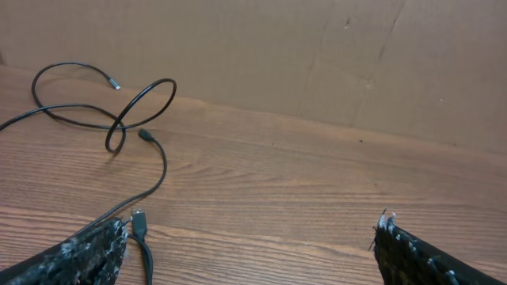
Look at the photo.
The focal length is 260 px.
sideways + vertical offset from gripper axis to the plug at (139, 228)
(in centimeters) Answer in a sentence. The alignment correction needed for the plug at (139, 228) in the tool frame is 12.3 centimeters to the left and 13.2 centimeters down.
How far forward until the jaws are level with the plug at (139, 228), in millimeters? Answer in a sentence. Moving straight along its axis, the tool tip reaches the level of the plug at (139, 228) after 136 millimeters.
